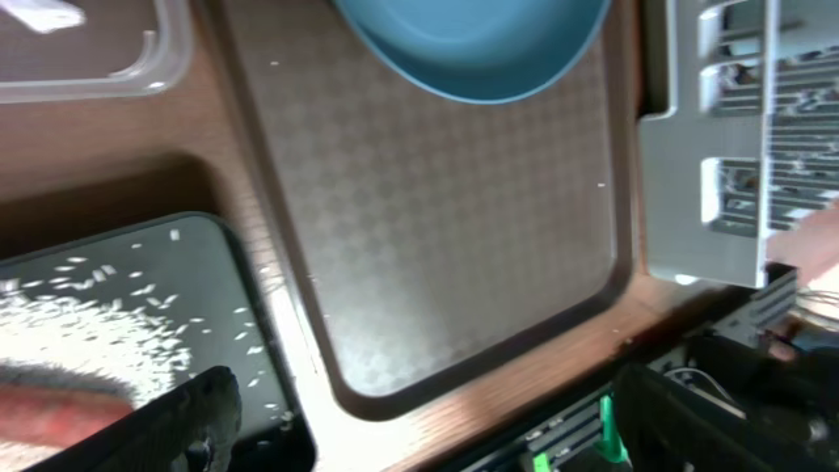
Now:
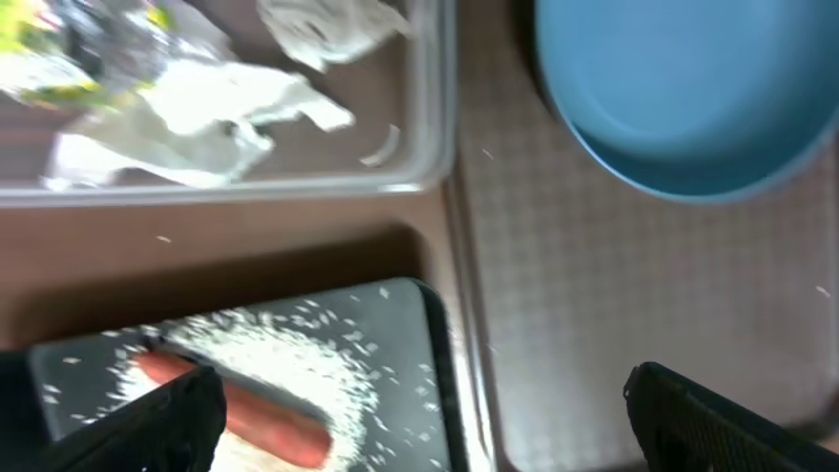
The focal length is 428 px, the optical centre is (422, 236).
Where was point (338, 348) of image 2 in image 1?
[127, 307]
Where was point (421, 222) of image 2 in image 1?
[208, 149]
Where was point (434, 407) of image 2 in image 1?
[258, 349]
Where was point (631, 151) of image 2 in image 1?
[429, 59]
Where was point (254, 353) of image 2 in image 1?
[2, 333]
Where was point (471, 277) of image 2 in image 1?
[277, 206]
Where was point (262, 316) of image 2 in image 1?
[5, 286]
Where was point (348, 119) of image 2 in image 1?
[77, 19]
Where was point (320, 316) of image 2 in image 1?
[94, 274]
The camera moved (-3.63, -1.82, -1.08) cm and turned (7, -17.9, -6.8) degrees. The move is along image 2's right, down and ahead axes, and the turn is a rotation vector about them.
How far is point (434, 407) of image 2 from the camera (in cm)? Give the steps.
In image 1: (258, 349)
Lens distortion: small
Corrected for the turn = (258, 349) rotated by (-7, 17.9, 6.8) degrees = (381, 385)
Disparity in x = 381 − 434 = -53 px
Pixels from centre = 381 − 422 = -41 px
Depth = (focal length × move right − pixels from centre × move ahead) ÷ disparity = (428 × (-3.63) − (-41) × (-1.08)) ÷ (-53) = (-1553.64 − 44.28) ÷ (-53) = -1597.92 ÷ (-53) = 30.1 cm
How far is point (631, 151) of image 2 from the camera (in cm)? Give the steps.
In image 1: (429, 59)
Lens distortion: small
Corrected for the turn = (429, 59) rotated by (-7, 17.9, 6.8) degrees = (583, 119)
Disparity in x = 583 − 631 = -48 px
Pixels from centre = 583 − 422 = 161 px
Depth = (focal length × move right − pixels from centre × move ahead) ÷ disparity = (428 × (-3.63) − 161 × (-1.08)) ÷ (-48) = (-1553.64 − (-173.88)) ÷ (-48) = -1379.76 ÷ (-48) = 28.7 cm
